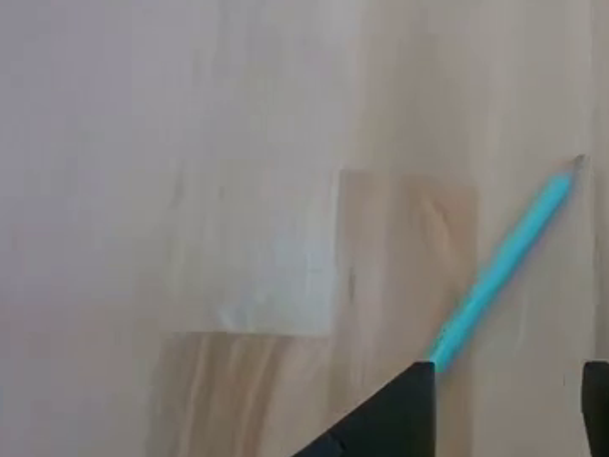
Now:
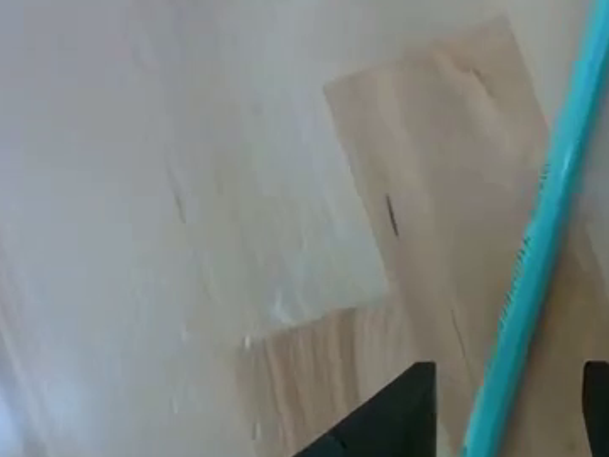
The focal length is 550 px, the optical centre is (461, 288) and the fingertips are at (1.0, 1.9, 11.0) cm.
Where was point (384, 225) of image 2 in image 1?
[344, 286]
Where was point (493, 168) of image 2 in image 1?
[433, 280]
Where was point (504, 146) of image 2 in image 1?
[447, 269]
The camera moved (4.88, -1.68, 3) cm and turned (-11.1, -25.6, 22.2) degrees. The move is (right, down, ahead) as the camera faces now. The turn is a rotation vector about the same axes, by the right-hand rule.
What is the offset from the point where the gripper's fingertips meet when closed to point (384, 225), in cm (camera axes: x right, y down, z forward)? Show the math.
Same point in image 1: (344, 286)
Lens distortion: small
With the camera's turn undone = (344, 286) rotated by (11.1, 25.6, -22.2) degrees = (575, 176)
Disparity in x = 575 − 384 = 191 px
Pixels from centre = 575 − 461 = 114 px
Depth = (focal length × move right − pixels from centre × move ahead) / disparity = (550 × 4.88 − 114 × 3) / 191 = (2684 − 342) / 191 = 2342 / 191 = 12.3 cm
Right of the camera = (x − centre x) × depth / focal length = (384 − 461) × 12.3 / 550 = -1.7 cm
Down from the camera = (y − centre y) × depth / focal length = (225 − 288) × 12.3 / 550 = -1.4 cm
From the fingertips = (right, down, depth) − fingertips = (-1.7, -1.4, 12.3) − (1.0, 1.9, 11.0) = (-2.7, -3.3, 1.3) cm
Is that point where the fingertips would close? no
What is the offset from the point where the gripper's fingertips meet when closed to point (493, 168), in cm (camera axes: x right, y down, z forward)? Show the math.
Same point in image 1: (433, 280)
Lens distortion: small
With the camera's turn undone = (433, 280) rotated by (11.1, 25.6, -22.2) degrees = (664, 129)
Disparity in x = 664 − 493 = 171 px
Pixels from centre = 664 − 461 = 203 px
Depth = (focal length × move right − pixels from centre × move ahead) / disparity = (550 × 4.88 − 203 × 3) / 171 = (2684 − 609) / 171 = 2075 / 171 = 12.1 cm
Right of the camera = (x − centre x) × depth / focal length = (493 − 461) × 12.1 / 550 = 0.7 cm
Down from the camera = (y − centre y) × depth / focal length = (168 − 288) × 12.1 / 550 = -2.6 cm
From the fingertips = (right, down, depth) − fingertips = (0.7, -2.6, 12.1) − (1.0, 1.9, 11.0) = (-0.3, -4.5, 1.1) cm
Is that point where the fingertips would close? no
